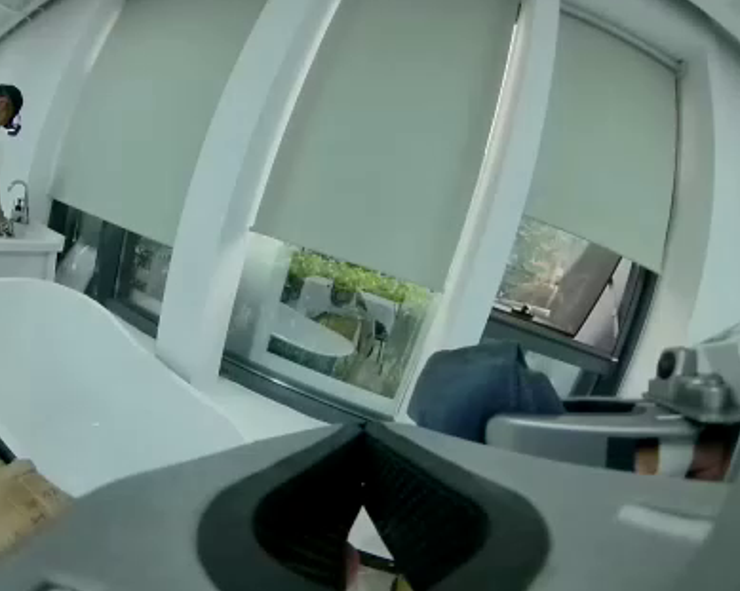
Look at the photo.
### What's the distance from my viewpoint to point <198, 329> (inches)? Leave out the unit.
39.6

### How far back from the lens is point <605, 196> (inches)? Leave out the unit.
37.1

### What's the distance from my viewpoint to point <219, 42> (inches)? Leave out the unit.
42.3

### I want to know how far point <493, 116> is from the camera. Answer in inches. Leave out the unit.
37.1

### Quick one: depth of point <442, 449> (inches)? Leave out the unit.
3.4

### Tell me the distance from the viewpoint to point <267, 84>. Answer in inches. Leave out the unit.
35.2

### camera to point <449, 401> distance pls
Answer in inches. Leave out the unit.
6.4

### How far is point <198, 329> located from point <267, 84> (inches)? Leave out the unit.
38.2

